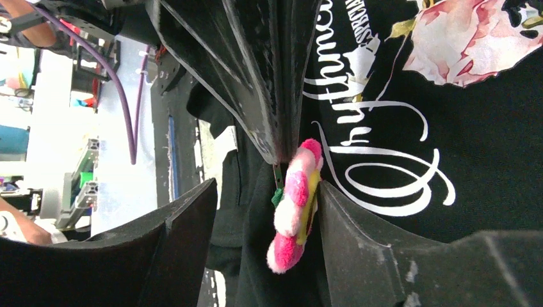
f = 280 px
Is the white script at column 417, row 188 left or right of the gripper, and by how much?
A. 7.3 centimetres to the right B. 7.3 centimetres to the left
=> A. 7.3 centimetres to the right
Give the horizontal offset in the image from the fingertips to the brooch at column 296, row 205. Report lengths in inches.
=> 0.6 inches to the right.
